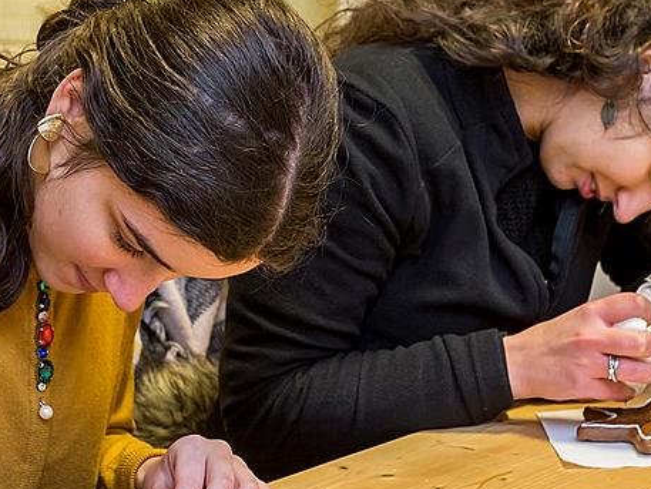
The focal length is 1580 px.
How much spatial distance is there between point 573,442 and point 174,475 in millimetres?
429

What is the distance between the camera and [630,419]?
1.58m

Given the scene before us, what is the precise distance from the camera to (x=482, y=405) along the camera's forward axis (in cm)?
164

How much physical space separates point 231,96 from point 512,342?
595 millimetres

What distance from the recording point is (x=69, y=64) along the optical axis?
127 centimetres

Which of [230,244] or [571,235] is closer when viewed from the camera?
[230,244]

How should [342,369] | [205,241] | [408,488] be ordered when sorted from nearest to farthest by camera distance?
[205,241], [408,488], [342,369]

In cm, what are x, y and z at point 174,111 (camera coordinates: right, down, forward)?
(-11, -10, 118)

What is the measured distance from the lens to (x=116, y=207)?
1218mm

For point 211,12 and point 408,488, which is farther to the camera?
point 408,488

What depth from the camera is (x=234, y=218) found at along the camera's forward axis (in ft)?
3.96

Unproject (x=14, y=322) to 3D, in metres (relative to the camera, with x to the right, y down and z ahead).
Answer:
(-0.28, 0.07, 1.39)

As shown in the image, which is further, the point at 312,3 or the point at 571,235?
the point at 312,3

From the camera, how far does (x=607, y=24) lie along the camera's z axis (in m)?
1.77

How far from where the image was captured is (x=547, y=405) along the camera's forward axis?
5.69 feet

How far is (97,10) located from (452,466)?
54 centimetres

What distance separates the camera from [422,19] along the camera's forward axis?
188 centimetres

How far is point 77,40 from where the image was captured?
127cm

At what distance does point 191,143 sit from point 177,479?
34 cm

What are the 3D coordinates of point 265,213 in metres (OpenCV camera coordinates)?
(-0.05, -0.02, 1.23)

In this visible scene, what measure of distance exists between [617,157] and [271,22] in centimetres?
64

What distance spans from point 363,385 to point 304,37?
527 millimetres

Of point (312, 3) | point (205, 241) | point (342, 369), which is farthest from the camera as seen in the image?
point (312, 3)
